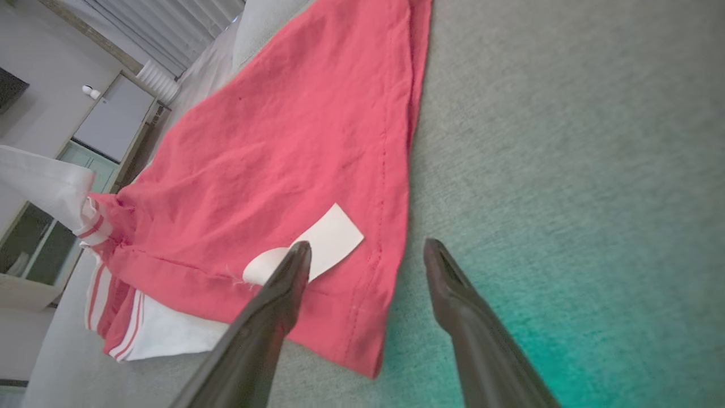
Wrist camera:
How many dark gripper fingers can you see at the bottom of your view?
There are two dark gripper fingers.
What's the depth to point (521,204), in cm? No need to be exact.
10 centimeters
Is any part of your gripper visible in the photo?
Yes, it is.
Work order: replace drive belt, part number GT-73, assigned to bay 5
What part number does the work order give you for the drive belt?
The part number is GT-73.
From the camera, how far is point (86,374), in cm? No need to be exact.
24 centimeters
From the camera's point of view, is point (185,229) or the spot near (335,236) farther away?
point (185,229)
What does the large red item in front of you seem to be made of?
It seems to be made of fabric.
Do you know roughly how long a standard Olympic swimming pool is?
50 metres
